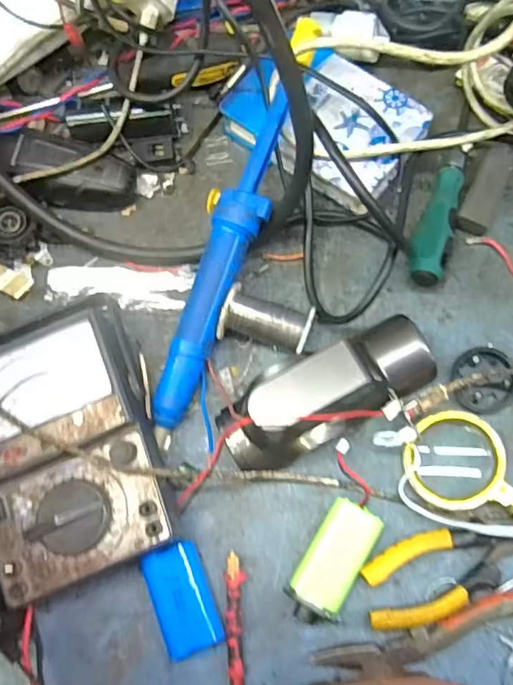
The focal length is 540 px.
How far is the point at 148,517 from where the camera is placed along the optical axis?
33.9 cm

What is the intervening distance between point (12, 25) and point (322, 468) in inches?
16.64

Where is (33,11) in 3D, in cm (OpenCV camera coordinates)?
(-17.9, -26.9, 50.7)

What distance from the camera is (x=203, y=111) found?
0.496 metres

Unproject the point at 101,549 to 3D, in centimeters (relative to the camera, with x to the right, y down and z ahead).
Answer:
(-9.3, 12.8, 33.9)

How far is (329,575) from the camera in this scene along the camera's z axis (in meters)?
0.341

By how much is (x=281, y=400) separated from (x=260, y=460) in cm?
5.0

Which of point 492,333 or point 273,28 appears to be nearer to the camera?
point 273,28

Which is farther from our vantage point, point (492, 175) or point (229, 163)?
point (229, 163)

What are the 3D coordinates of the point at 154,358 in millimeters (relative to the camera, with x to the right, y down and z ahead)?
(-75, 14, 427)

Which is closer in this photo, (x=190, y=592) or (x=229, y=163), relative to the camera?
(x=190, y=592)

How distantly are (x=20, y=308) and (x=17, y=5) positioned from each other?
253mm

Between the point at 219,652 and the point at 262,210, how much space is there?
0.303 m

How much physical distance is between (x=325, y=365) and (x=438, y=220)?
15.1 centimetres

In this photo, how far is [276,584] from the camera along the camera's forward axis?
0.358 metres

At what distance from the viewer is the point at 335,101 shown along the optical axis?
1.465 feet

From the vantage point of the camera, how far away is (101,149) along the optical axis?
1.473 feet

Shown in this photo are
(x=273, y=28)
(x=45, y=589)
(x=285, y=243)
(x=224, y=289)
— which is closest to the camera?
(x=273, y=28)

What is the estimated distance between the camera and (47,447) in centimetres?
35.8

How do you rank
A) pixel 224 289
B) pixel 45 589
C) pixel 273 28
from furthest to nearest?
pixel 224 289
pixel 45 589
pixel 273 28

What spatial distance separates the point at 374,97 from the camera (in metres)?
0.443

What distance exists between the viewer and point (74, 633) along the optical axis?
0.368 meters

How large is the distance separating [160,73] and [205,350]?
0.807 ft
